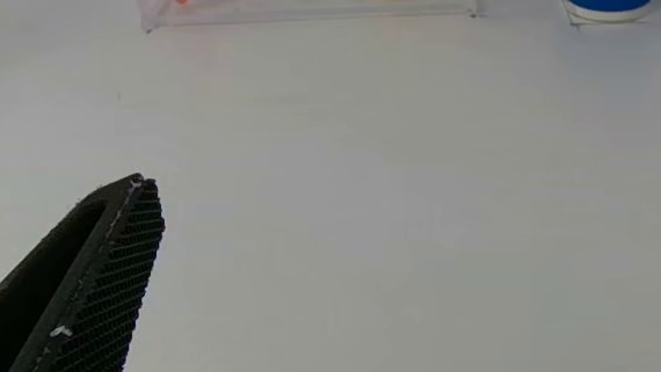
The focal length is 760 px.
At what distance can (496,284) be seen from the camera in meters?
0.306

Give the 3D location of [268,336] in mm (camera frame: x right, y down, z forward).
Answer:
(-24, 59, 295)

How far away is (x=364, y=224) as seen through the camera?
0.346 meters

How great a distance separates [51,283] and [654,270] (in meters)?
0.264

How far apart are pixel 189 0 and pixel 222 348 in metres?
0.335

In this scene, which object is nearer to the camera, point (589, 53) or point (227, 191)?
point (227, 191)

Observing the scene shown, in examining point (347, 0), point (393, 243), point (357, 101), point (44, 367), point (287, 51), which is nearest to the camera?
point (44, 367)

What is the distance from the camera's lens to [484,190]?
1.179 ft

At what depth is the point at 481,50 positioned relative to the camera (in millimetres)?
480

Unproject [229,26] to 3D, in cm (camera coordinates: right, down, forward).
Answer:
(-7.0, -11.2, 54.3)

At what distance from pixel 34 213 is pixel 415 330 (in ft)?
0.664

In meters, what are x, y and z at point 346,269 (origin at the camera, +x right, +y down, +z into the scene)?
(0.007, 0.036, 0.322)

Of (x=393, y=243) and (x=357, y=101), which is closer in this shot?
(x=393, y=243)

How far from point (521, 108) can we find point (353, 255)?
149mm

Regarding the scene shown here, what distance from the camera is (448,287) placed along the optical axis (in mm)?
306

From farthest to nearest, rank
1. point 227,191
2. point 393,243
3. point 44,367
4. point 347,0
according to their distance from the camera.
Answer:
point 347,0 → point 227,191 → point 393,243 → point 44,367

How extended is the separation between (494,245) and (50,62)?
34.1 centimetres

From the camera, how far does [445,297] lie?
0.993ft

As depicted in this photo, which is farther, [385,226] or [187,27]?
[187,27]

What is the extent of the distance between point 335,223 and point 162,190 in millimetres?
92

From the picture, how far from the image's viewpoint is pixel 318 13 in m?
0.546

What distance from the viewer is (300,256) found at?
332 mm

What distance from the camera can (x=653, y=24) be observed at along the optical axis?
491 mm
